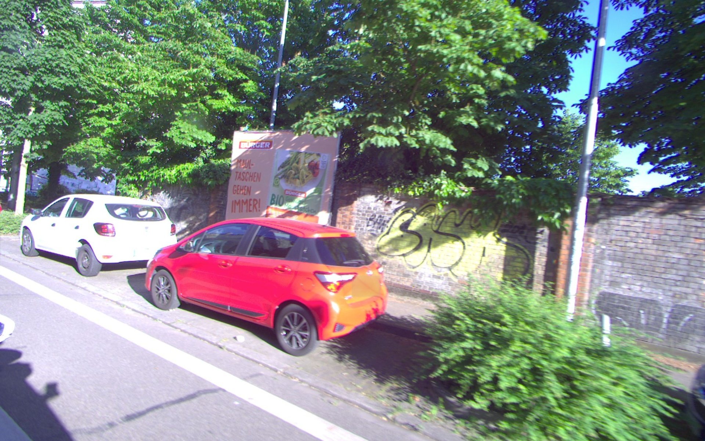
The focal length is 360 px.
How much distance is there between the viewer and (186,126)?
1079 cm

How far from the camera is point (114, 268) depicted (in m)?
7.87

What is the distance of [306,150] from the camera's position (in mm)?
9022

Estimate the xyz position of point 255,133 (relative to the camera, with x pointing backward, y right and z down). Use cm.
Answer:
(-1000, -271, -257)

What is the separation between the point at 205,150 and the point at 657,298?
38.7 ft

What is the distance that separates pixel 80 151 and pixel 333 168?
1116 cm

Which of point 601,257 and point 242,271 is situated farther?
point 601,257

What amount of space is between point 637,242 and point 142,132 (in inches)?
625

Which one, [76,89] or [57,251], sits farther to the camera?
[76,89]

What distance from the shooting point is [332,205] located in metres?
8.51

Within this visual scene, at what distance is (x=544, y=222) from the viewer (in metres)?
6.19

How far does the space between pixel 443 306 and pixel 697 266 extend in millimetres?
3803

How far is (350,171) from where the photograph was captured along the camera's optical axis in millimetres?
8327

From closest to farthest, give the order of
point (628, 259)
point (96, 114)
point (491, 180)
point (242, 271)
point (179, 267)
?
point (242, 271) → point (179, 267) → point (628, 259) → point (491, 180) → point (96, 114)

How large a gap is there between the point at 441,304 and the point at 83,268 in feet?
22.8

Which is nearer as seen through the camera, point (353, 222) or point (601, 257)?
point (601, 257)

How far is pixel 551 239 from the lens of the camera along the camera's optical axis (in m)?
6.18

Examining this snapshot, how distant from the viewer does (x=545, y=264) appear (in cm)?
622

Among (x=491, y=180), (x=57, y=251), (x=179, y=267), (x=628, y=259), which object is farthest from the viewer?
(x=57, y=251)

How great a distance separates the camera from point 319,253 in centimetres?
439

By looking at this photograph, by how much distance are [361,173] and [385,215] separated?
109 cm

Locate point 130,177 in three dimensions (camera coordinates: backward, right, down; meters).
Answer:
(-12.43, -7.67, -1.75)

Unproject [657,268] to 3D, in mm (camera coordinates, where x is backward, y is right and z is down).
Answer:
(-5429, 4539, 554)
